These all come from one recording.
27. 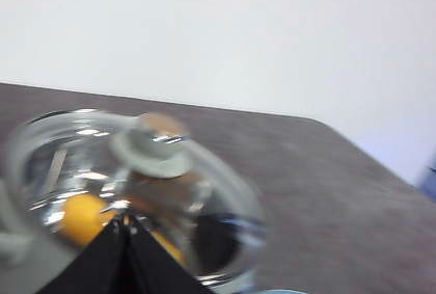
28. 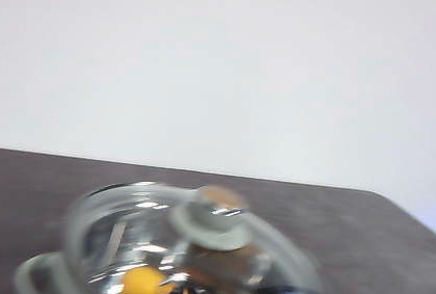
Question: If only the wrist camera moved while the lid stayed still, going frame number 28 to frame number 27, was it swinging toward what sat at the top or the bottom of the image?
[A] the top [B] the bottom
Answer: B

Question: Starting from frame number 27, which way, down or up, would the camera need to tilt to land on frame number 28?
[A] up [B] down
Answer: A

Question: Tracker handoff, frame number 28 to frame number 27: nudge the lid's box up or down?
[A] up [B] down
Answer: A

